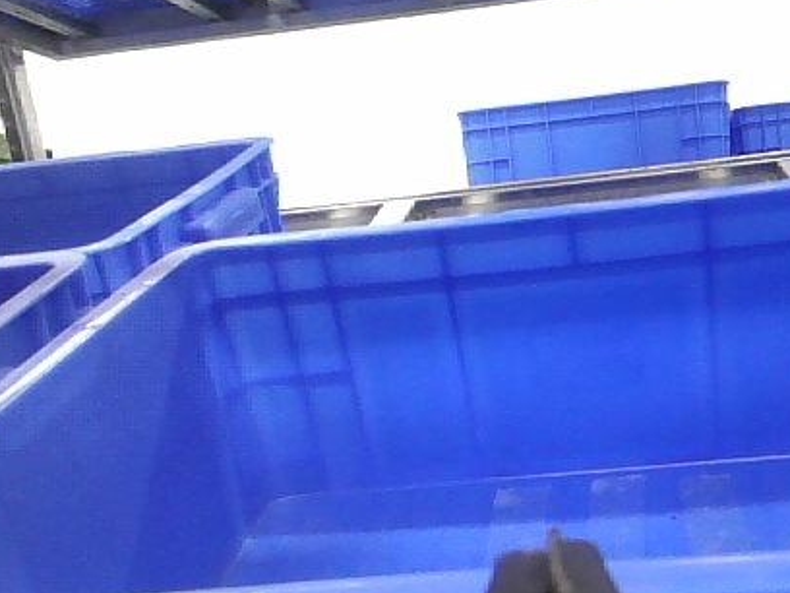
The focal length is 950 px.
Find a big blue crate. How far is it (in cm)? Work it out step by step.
Pixel: (676, 123)
Opposite edges: (465, 149), (727, 118)
Span in the image = sqrt((727 - 465)^2 + (149 - 118)^2) = 264 px
Physical span: about 42.4 cm
Depth = focal length * physical span / span in the image = 950 * 42.4 / 264 = 152.6 cm
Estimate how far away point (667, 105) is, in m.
1.532
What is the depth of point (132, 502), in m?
0.428
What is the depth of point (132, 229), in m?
0.580
